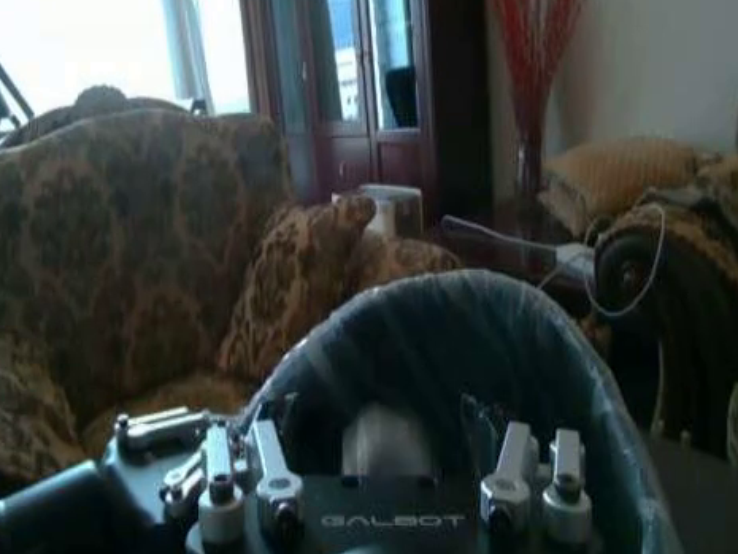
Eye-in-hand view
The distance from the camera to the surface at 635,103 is 7 feet.
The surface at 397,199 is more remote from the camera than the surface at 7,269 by 4 feet.
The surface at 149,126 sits 5 feet from the camera.
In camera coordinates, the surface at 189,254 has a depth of 5 feet.
